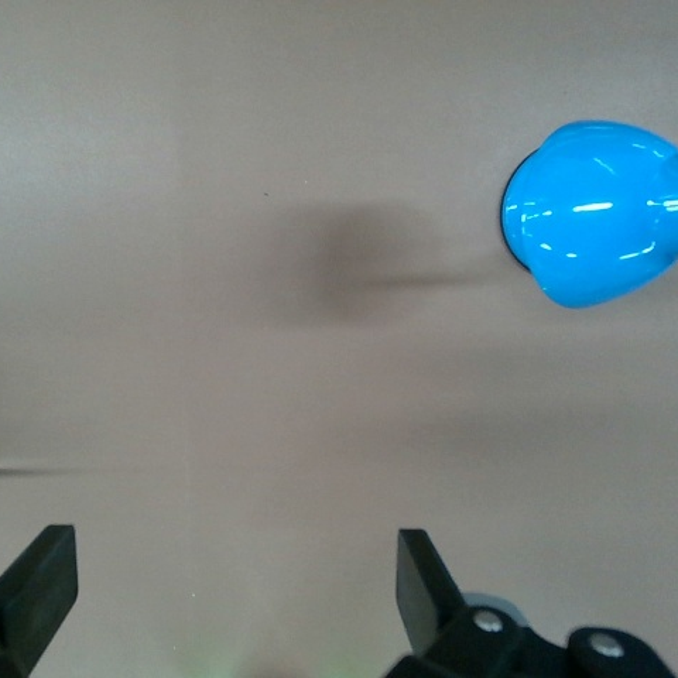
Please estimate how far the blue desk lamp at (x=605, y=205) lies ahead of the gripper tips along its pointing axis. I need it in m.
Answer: It's 0.147 metres.
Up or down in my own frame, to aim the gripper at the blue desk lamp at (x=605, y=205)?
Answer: Go up.
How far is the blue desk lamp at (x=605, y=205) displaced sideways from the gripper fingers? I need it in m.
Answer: My estimate is 0.192 metres to the right.
